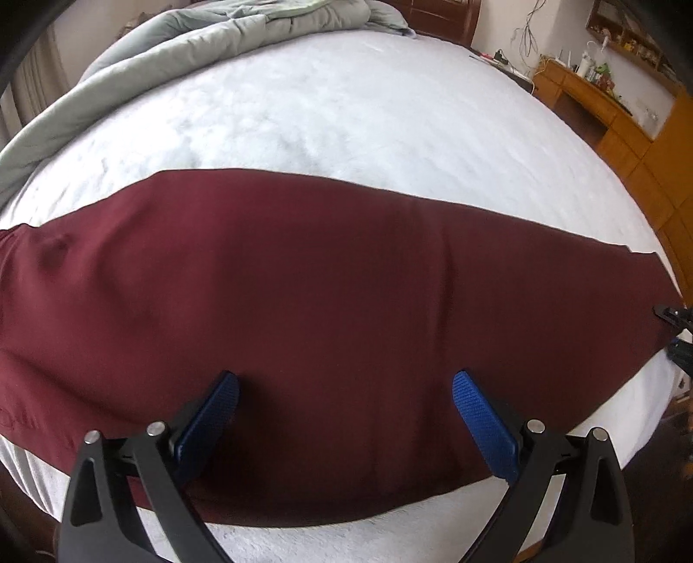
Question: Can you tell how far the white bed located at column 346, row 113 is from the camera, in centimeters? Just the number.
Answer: 27.2

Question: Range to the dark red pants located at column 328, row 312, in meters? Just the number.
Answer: 0.124

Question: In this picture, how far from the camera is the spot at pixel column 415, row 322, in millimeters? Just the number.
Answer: 128

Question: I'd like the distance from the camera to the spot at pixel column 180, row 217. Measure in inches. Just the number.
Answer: 5.3

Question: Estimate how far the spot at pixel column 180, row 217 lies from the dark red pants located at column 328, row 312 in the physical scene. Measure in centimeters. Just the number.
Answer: 10.7

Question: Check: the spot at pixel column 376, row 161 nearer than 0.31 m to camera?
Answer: Yes.

